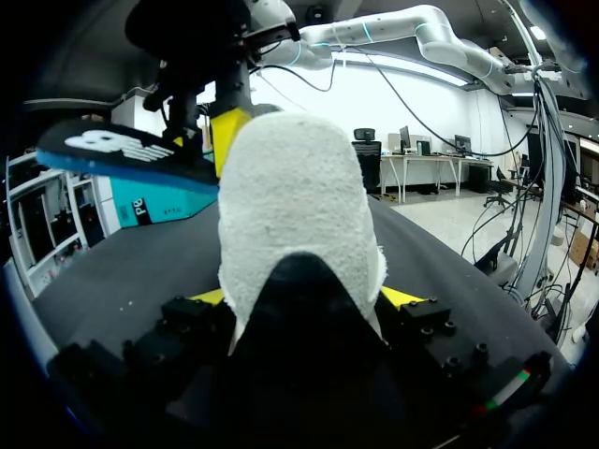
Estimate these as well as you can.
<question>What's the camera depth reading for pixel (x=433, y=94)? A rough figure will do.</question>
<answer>265 cm</answer>
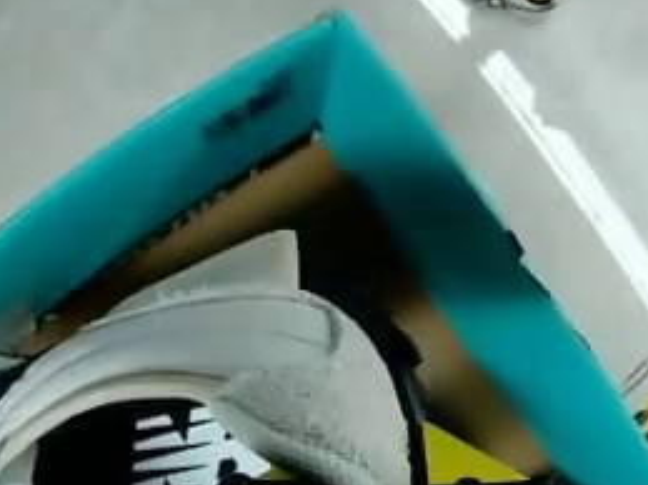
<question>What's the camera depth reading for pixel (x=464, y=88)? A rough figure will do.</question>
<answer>118 cm</answer>
